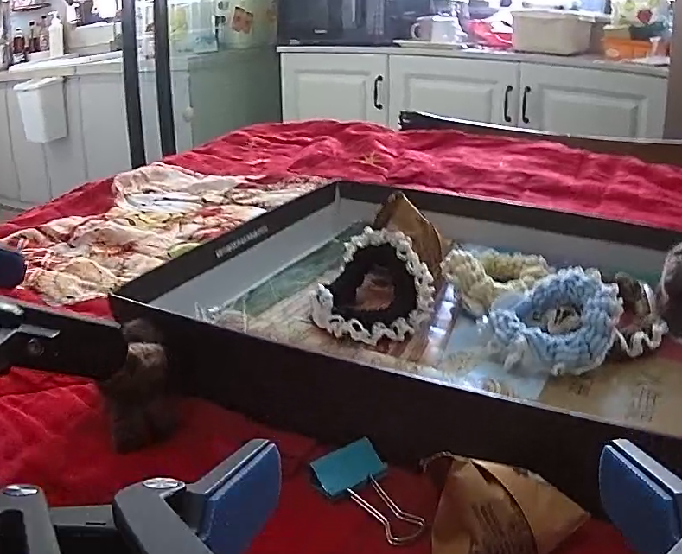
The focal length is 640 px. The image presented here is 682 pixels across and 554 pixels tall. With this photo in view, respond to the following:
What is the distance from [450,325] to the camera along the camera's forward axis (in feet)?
1.064

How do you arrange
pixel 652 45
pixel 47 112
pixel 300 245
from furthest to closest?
pixel 47 112
pixel 652 45
pixel 300 245

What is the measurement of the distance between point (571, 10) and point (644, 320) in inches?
68.71

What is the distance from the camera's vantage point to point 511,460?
0.206 m

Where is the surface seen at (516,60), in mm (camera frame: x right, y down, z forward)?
(503, -645, 1783)

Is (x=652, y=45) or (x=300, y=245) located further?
(x=652, y=45)

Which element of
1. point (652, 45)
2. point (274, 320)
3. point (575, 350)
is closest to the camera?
point (575, 350)

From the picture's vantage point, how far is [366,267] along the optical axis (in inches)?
13.90

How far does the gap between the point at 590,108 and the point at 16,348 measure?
5.918 ft

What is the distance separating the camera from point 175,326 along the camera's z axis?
0.893 feet

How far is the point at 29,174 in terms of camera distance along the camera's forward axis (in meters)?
3.103

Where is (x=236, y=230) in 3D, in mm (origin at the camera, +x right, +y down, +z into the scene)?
(-62, -28, 378)

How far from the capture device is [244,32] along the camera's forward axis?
2.210 metres

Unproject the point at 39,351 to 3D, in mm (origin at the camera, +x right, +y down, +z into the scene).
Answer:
(-90, 21, 175)

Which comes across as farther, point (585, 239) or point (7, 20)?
point (7, 20)

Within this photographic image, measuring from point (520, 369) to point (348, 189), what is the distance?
0.217 metres

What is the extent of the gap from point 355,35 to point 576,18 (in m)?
0.728

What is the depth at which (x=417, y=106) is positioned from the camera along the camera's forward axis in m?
2.010

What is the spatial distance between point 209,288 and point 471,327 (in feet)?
0.477

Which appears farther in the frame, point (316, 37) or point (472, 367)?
point (316, 37)

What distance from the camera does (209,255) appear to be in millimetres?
360

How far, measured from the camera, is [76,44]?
337.2 centimetres

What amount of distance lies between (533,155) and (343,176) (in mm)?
200
